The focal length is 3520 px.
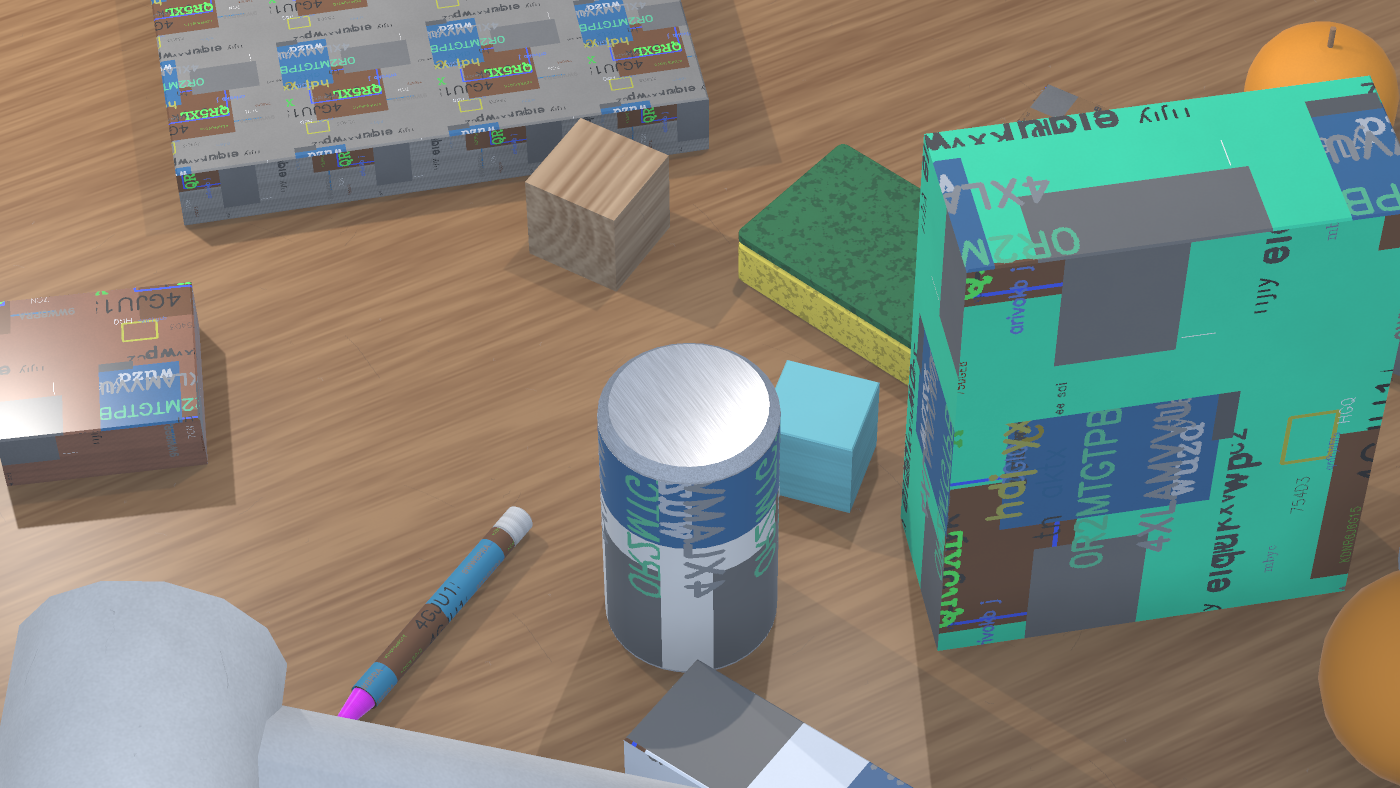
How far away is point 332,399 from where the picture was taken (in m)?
1.428

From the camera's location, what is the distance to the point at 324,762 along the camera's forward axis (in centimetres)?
76.6

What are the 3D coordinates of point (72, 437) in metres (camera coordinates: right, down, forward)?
(-0.246, 0.017, 1.381)

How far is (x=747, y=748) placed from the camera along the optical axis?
127.0 centimetres

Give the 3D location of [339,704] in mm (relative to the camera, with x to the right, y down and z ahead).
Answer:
(-136, 117, 1329)

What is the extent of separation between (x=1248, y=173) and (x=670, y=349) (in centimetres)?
22.0

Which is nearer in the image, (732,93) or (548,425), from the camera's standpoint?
(548,425)

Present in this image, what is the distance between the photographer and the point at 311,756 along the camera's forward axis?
2.510 ft

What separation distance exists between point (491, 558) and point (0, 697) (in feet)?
0.634

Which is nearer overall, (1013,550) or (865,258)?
(1013,550)

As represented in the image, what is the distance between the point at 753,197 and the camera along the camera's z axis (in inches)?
59.05

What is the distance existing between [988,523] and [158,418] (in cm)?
33.5

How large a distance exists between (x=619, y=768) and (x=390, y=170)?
312 millimetres

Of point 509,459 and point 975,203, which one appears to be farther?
point 509,459

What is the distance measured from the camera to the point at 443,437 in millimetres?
1414

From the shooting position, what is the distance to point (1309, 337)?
48.78 inches

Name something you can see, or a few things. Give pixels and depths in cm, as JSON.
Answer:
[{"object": "cube", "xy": [598, 204], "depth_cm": 143.8}, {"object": "box", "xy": [101, 384], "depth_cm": 139.6}]

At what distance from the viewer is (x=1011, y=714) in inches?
52.15
